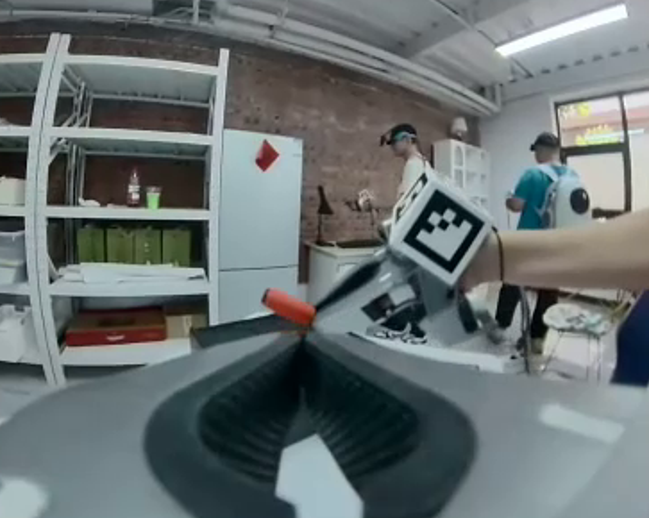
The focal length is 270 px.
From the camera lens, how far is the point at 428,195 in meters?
0.207

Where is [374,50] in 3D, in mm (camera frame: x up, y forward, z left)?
(1900, 2026, -519)

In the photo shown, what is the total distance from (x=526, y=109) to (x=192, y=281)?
471.7cm

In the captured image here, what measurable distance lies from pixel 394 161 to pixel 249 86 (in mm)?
1799

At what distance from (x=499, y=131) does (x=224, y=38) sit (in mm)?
4051

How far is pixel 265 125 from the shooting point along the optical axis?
2126 millimetres

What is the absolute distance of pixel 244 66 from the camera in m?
1.903

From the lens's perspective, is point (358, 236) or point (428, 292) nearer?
point (428, 292)

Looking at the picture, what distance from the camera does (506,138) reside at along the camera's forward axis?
3477 mm

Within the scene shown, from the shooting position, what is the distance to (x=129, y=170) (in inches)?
65.34

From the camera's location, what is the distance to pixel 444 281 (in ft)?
0.728

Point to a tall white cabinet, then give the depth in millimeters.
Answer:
(256, 202), 1603 millimeters

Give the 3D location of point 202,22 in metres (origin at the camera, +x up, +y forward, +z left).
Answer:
(1.848, 1.473, 0.944)

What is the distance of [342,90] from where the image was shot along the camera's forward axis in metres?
2.424

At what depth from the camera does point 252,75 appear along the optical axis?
1.962 meters

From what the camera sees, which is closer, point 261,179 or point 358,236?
point 261,179

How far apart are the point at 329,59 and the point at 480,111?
8.646 feet

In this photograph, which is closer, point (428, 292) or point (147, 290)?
point (428, 292)
